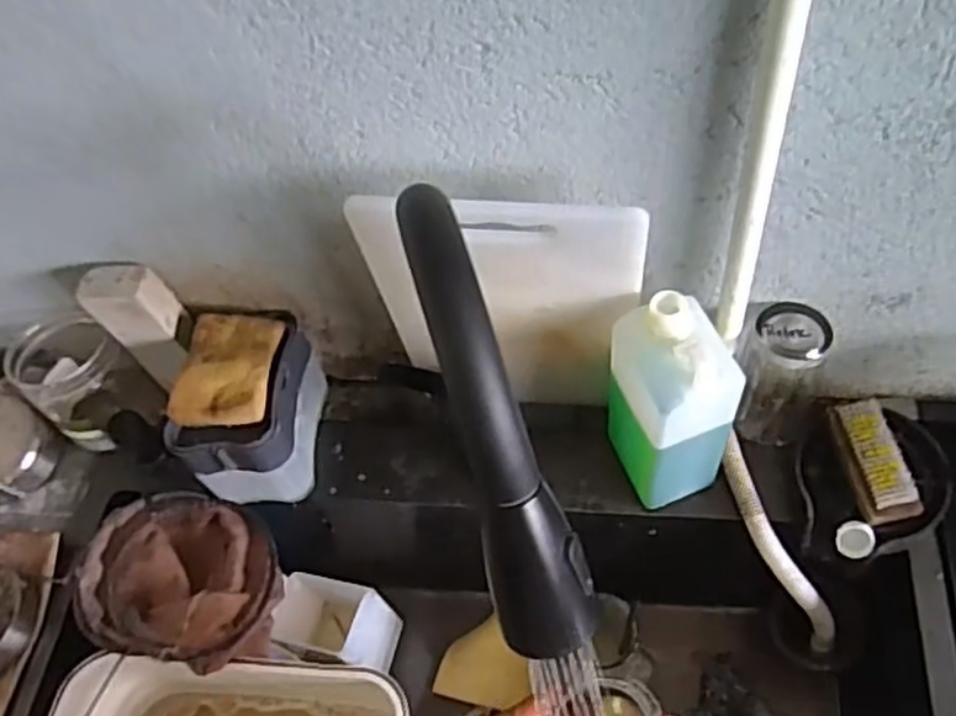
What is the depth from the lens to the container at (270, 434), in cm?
69.5
